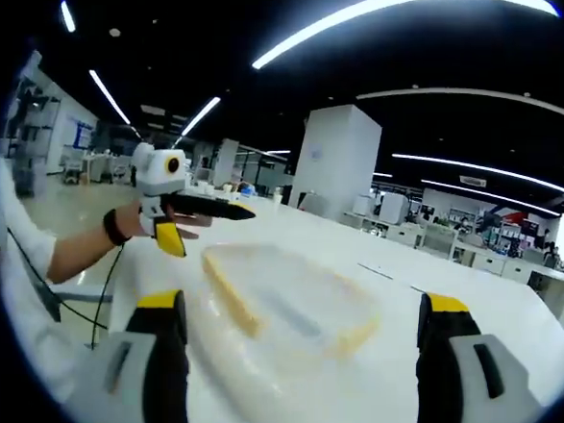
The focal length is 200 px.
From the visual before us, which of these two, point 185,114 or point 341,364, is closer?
point 341,364

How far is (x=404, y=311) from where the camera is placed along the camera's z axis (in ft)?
0.87

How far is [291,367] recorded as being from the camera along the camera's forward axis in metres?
0.15

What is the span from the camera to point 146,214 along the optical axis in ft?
0.69

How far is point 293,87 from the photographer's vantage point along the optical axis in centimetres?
299.3

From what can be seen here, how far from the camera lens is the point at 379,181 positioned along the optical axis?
483.9 cm

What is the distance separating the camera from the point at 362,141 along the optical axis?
10.389ft

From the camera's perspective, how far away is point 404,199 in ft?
7.26

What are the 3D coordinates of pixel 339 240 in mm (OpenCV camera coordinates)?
(225, 116, 768)

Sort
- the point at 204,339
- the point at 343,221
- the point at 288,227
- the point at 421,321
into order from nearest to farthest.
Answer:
the point at 421,321
the point at 204,339
the point at 288,227
the point at 343,221

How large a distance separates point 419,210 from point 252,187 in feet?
15.32

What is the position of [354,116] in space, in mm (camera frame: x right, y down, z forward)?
(1173, -1586, 2955)

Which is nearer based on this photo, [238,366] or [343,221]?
[238,366]

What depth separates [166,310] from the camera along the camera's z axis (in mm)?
79

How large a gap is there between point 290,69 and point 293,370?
327.7 cm

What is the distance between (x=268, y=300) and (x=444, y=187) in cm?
583.3

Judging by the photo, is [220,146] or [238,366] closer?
[238,366]

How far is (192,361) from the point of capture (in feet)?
0.42

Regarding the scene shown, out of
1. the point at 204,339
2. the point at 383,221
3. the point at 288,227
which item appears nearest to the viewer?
the point at 204,339

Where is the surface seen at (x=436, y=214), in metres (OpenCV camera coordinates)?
(4.112, 0.111, 4.260)

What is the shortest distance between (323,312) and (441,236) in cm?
211.5

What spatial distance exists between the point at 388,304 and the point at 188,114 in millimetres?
6151

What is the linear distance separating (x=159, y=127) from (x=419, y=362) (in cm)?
673.1
